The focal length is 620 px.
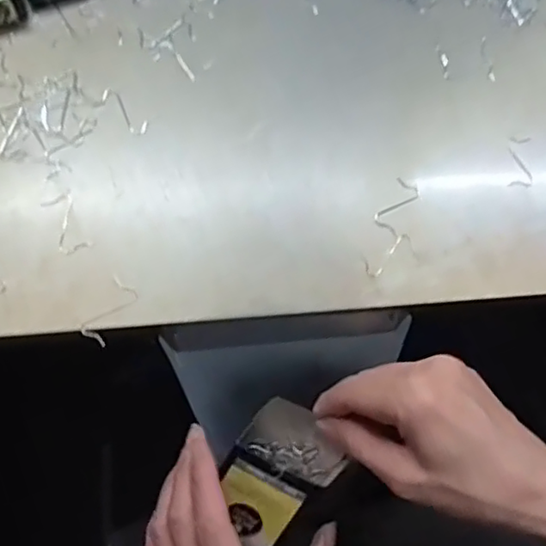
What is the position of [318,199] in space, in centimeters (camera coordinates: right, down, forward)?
(2.8, -4.4, 37.9)

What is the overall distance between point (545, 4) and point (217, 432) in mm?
373

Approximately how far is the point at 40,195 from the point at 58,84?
0.074 meters

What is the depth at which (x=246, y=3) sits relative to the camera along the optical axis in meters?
0.414

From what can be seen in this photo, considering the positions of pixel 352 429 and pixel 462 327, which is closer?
pixel 352 429

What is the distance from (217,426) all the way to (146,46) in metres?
0.243

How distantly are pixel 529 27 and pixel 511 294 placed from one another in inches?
7.90

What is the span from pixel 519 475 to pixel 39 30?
0.373 metres

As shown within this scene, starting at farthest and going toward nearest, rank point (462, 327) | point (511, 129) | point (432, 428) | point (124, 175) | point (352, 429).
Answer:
point (462, 327)
point (511, 129)
point (124, 175)
point (352, 429)
point (432, 428)

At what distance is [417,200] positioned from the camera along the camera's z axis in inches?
15.10

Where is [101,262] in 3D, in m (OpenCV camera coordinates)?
(-0.097, -0.006, 0.350)

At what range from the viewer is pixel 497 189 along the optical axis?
15.37 inches

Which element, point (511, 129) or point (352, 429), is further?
point (511, 129)

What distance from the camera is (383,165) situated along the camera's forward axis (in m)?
0.389

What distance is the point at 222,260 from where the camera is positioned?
14.22 inches

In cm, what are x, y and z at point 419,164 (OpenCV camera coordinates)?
(9.2, -6.8, 39.0)

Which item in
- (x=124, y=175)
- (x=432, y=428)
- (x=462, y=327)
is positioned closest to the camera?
(x=432, y=428)

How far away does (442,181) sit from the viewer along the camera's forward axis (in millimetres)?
387

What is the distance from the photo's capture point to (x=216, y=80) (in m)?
0.396

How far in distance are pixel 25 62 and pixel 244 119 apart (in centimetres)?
14.0

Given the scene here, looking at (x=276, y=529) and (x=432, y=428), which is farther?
(x=276, y=529)

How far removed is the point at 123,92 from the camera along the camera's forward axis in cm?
38.5

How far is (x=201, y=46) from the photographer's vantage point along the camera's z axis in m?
0.401
